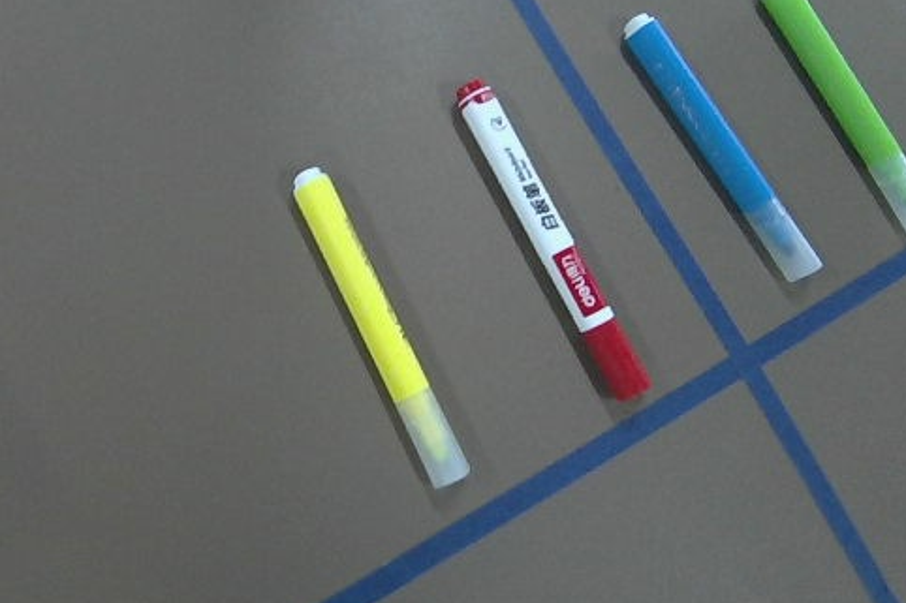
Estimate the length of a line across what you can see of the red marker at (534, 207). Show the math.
Actual size ≈ 14.3 cm
Endpoints: (469, 85), (635, 395)
Size in the image = √((635 - 469)² + (395 - 85)²) = 352 px
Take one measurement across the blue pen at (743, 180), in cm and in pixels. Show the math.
Actual size ≈ 13.4 cm
Endpoints: (634, 19), (808, 276)
Size in the image = √((808 - 634)² + (276 - 19)²) = 310 px
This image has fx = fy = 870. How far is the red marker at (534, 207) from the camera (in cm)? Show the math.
Distance = focal length × actual size / size in the image = 870 × 14.3 / 352 = 35.3 cm
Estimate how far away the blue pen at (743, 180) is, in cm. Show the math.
Distance = focal length × actual size / size in the image = 870 × 13.4 / 310 = 37.6 cm
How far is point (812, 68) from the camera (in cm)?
39.9
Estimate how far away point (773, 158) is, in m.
0.394
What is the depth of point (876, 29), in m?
0.421
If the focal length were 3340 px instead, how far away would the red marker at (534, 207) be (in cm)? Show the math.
Distance = focal length × actual size / size in the image = 3340 × 14.3 / 352 = 135.7 cm
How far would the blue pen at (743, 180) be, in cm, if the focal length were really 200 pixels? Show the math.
Distance = focal length × actual size / size in the image = 200 × 13.4 / 310 = 8.6 cm
